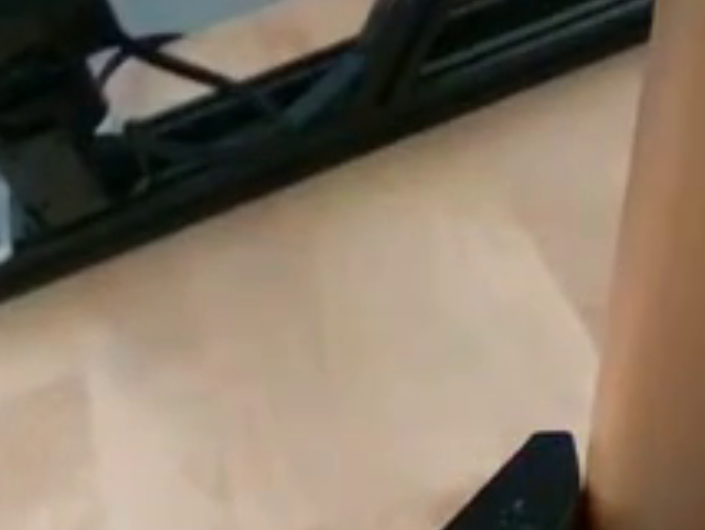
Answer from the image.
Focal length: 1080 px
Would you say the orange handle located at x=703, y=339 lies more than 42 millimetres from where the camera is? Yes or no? yes
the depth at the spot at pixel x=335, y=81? About 502 millimetres.
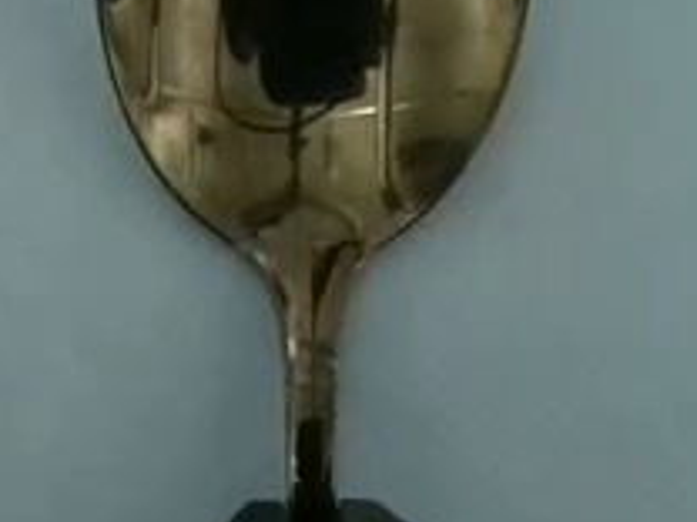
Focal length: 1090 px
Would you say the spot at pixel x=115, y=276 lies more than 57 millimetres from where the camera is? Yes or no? yes
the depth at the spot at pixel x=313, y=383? About 112 millimetres.
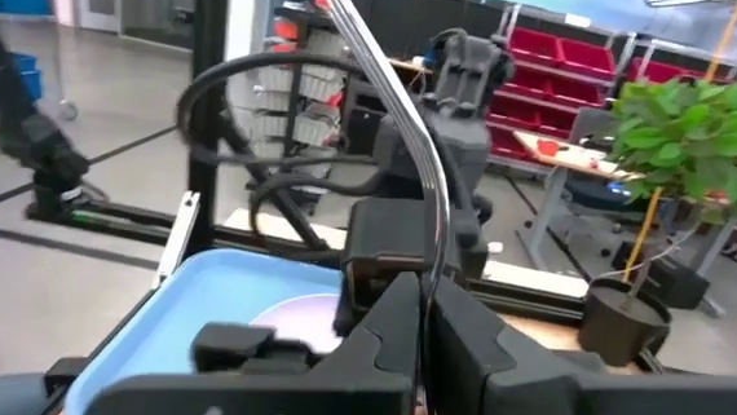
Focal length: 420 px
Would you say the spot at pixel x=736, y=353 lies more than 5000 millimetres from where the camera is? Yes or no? no
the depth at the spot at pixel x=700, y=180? About 456 millimetres.
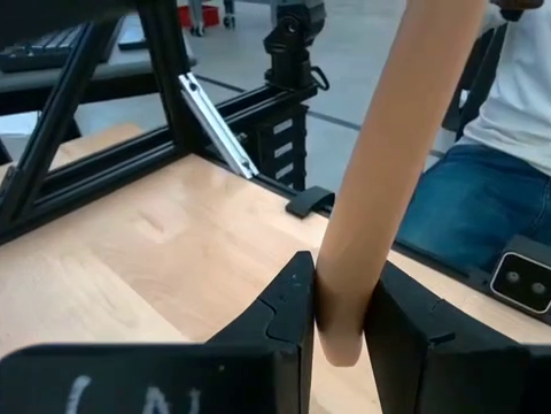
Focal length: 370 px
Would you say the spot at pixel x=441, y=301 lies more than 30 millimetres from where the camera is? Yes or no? yes
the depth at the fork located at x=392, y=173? About 76 millimetres.
